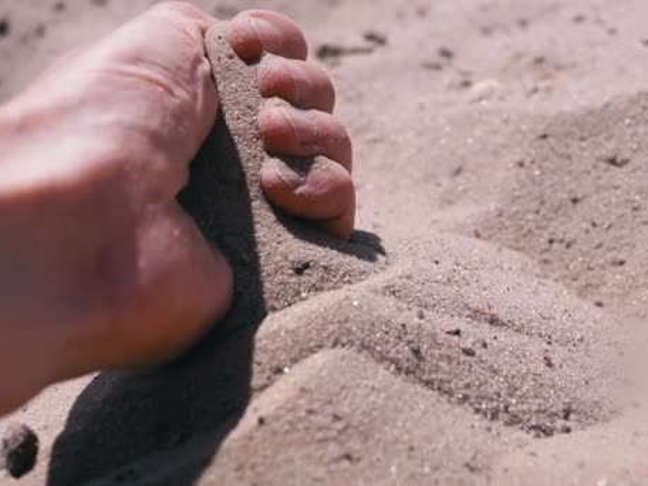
Seen from the camera, of the point at column 630, row 290 and the small pebble at column 19, row 449 the further one is the point at column 630, row 290.
Seen from the camera, of the point at column 378, row 176 and the point at column 36, row 185 the further one is the point at column 378, row 176.
The point at column 64, row 137 lies at roughly 54.1 cm from the camera.
The point at column 36, row 185 and the small pebble at column 19, row 449 sit about 9.5 cm from each other.
